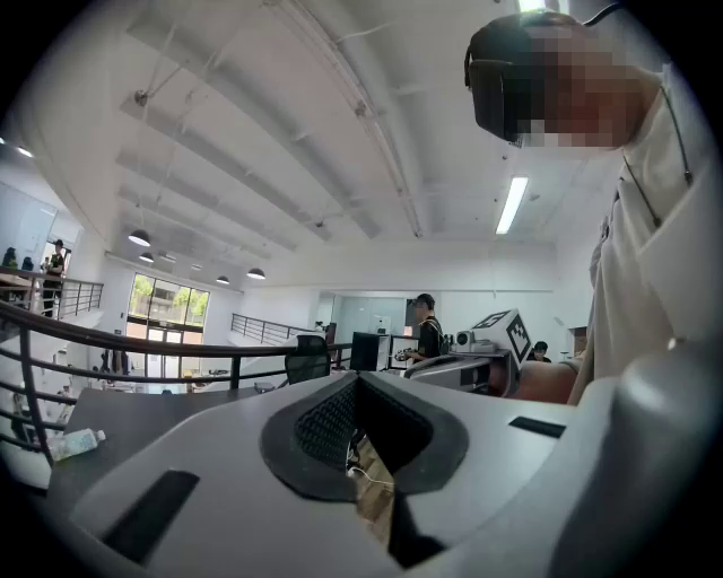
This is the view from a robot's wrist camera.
### In this photo, does the spot at pixel (498, 277) lie less than 6.7 metres from the point the shot was taken from? Reply YES or NO.
YES.

### Could you estimate how far the spot at pixel (489, 171) is from the camera?
About 1.7 metres.

### Please determine whether the spot at pixel (501, 321) is closer to the camera than the spot at pixel (314, 346). Reply YES or NO.
YES.

